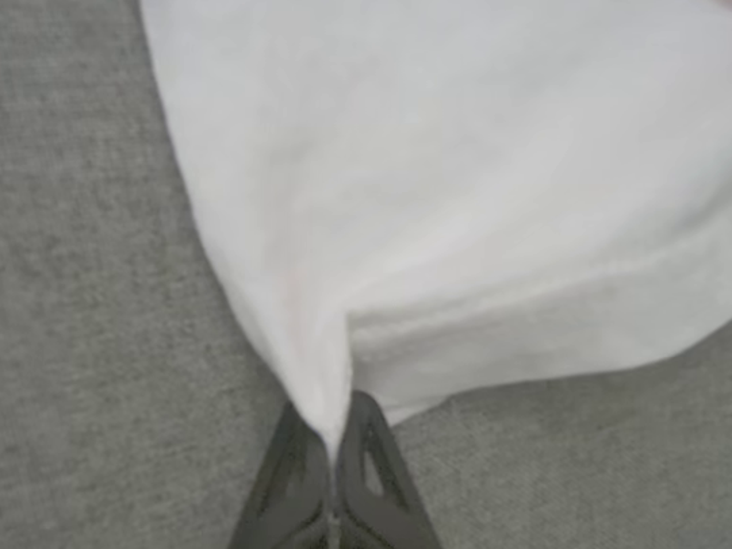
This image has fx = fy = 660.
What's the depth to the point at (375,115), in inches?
Approximately 3.9 in
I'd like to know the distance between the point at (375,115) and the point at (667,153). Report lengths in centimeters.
Approximately 4.8 cm
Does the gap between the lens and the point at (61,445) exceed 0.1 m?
No
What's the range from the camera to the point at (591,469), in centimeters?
Approximately 12.1 cm
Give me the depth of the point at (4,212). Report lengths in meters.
Approximately 0.079 m
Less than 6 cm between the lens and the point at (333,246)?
No
